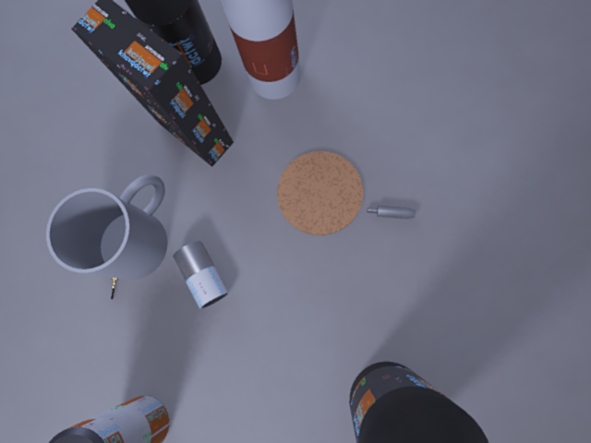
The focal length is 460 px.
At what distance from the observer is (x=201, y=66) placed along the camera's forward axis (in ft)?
1.629

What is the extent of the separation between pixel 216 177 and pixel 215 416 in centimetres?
24.8

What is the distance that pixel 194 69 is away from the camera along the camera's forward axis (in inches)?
19.50

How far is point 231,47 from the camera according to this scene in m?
0.534

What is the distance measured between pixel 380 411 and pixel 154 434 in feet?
0.791

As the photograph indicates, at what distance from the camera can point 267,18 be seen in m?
0.380

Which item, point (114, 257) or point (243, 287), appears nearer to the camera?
point (114, 257)

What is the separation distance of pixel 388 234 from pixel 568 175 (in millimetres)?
196

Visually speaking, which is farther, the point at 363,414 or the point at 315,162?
the point at 315,162

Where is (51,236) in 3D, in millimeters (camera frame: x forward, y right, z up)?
(408, -216, -14)

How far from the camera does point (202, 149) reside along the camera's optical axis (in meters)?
0.461

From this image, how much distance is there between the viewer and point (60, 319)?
48.9cm

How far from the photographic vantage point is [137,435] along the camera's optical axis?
384mm

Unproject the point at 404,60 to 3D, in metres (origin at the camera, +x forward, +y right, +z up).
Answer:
(0.515, 0.121, 0.180)

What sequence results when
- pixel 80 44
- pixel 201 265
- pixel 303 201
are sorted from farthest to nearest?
1. pixel 80 44
2. pixel 303 201
3. pixel 201 265

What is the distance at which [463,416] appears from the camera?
264 millimetres

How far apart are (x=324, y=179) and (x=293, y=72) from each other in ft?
0.383

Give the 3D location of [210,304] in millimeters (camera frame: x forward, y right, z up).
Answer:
(467, -87, -84)

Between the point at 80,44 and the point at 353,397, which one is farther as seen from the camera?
the point at 80,44

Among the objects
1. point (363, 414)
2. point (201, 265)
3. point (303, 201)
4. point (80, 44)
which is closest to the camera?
point (363, 414)

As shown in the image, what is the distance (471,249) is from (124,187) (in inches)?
14.90

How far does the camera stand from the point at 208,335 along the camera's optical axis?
475 millimetres

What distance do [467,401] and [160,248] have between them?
340 mm
